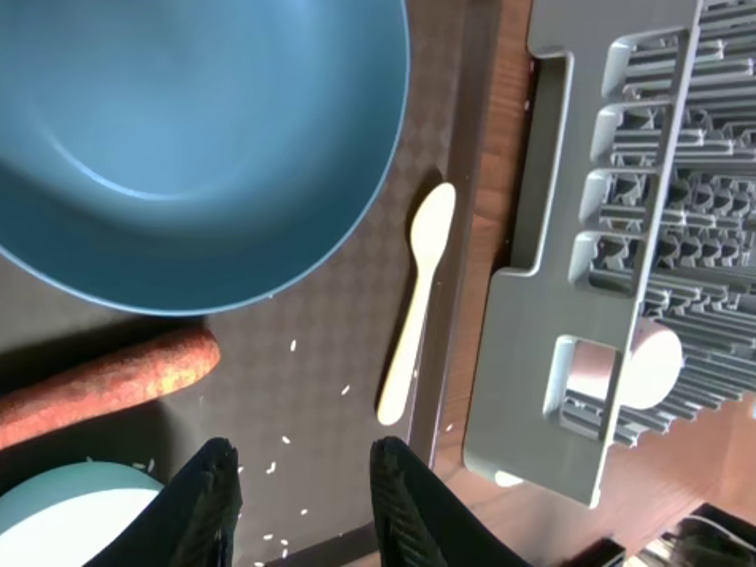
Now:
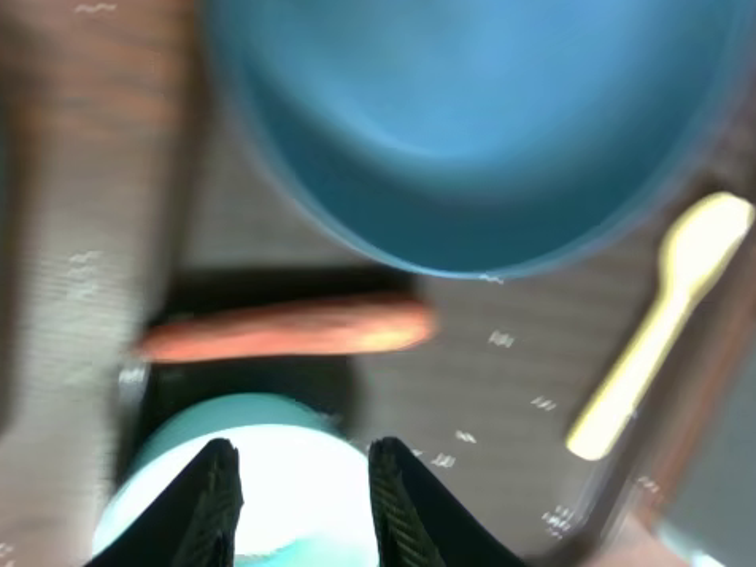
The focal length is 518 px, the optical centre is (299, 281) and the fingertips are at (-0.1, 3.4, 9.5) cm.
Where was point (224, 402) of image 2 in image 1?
[28, 488]
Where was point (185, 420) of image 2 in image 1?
out of view
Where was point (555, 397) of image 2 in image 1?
[352, 381]
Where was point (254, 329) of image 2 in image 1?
[39, 406]
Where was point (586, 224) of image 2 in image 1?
[337, 234]
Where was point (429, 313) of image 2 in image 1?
[215, 343]
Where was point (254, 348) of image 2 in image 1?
[45, 424]
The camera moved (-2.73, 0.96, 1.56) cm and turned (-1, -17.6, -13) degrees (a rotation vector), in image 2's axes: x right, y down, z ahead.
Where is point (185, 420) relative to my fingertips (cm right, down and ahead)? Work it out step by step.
Same point in image 1: out of view, so can't triangulate
Depth ≈ 22.5 cm
Right of the camera = (x - centre x) × depth / focal length = (185 - 299) × 22.5 / 518 = -5.0 cm
Down from the camera = (y - centre y) × depth / focal length = (420 - 281) × 22.5 / 518 = 6.0 cm
Offset = (right, down, depth) - fingertips = (-5.0, 6.0, 22.5) - (-0.1, 3.4, 9.5) = (-4.9, 2.6, 13.0) cm
Between the fingers? no
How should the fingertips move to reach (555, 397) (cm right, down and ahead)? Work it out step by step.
Same point in image 1: (352, 381)
Lens distortion: small
Corrected for the turn = (352, 381) rotated by (1, 17.6, 13) degrees = (496, 408)
Parallax in x = 496 - 555 = -59 px
Pixels from centre = 496 - 299 = 197 px
Depth = (focal length × move right - pixels from centre × move ahead) / parallax = (518 × (-2.73) - 197 × 1.56) / (-59) = (-1414.14 - 307.32) / (-59) = -1721.46 / (-59) = 29.2 cm
Right of the camera = (x - centre x) × depth / focal length = (555 - 299) × 29.2 / 518 = 14.4 cm
Down from the camera = (y - centre y) × depth / focal length = (397 - 281) × 29.2 / 518 = 6.5 cm
Offset = (right, down, depth) - fingertips = (14.4, 6.5, 29.2) - (-0.1, 3.4, 9.5) = (14.5, 3.1, 19.7) cm
Between the fingers? no
